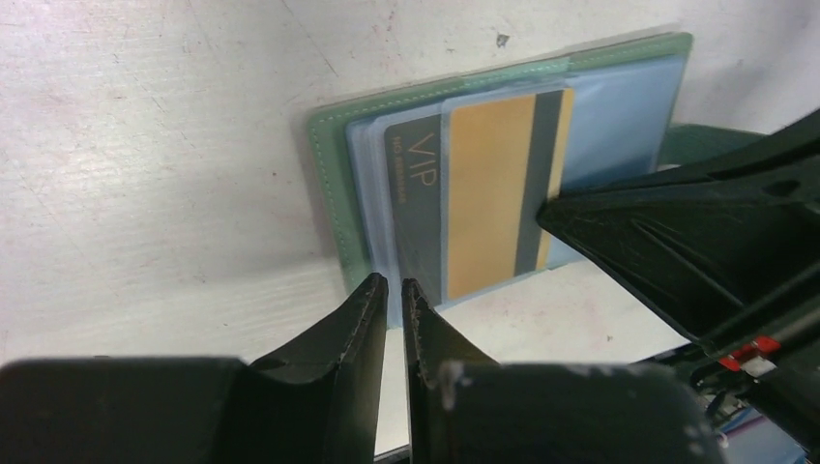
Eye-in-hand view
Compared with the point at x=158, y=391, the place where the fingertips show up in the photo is higher.
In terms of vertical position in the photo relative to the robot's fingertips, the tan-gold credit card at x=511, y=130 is further up.
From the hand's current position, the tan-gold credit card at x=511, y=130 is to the right.
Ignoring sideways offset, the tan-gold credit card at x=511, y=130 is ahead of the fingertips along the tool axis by 5.0 cm.
